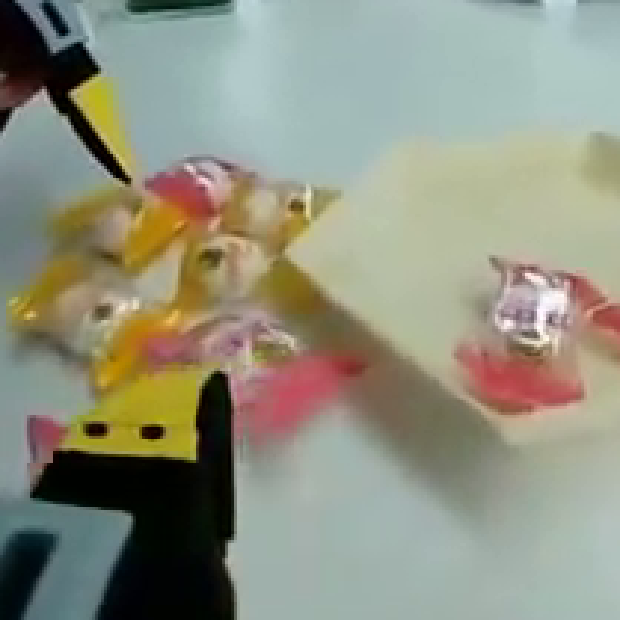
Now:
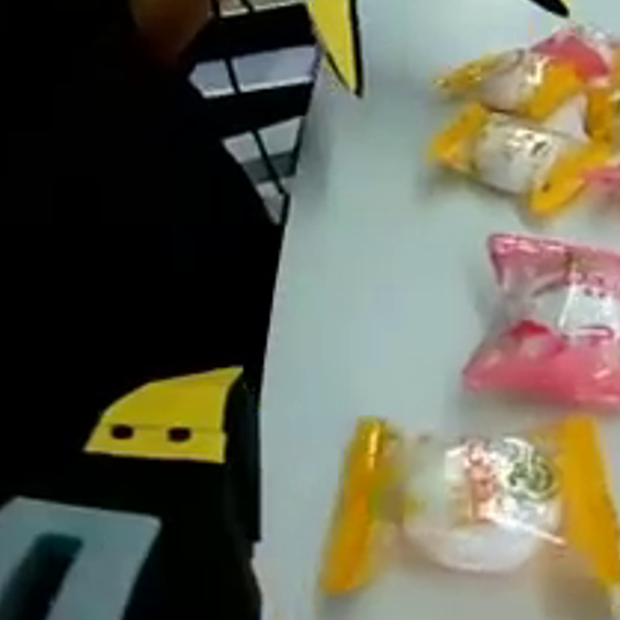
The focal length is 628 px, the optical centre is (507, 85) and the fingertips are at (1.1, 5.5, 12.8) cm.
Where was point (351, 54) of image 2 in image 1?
out of view
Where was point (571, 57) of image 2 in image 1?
[181, 195]
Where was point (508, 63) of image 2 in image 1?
[115, 204]
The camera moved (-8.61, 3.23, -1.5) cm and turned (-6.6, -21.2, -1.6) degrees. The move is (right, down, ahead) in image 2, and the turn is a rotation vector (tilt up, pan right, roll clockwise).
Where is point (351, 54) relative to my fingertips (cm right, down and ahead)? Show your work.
In image 1: out of view, so can't triangulate
Depth: about 25.4 cm
Right of the camera: about -6.5 cm
Down from the camera: about -1.3 cm
Offset = (right, down, depth) - fingertips = (-6.5, -1.3, 25.4) - (1.1, 5.5, 12.8) = (-7.6, -6.8, 12.6) cm
Is that point where the fingertips would close? no
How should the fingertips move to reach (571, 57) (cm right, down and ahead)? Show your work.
In image 1: (181, 195)
Lens distortion: too large to triangulate
Depth: about 34.0 cm
Right of the camera = (x - centre x) * depth / focal length = (571 - 507) * 34.0 / 628 = 3.5 cm
Down from the camera = (y - centre y) * depth / focal length = (57 - 85) * 34.0 / 628 = -1.5 cm
Offset = (right, down, depth) - fingertips = (3.5, -1.5, 34.0) - (1.1, 5.5, 12.8) = (2.4, -7.0, 21.2) cm
Is that point where the fingertips would close? no
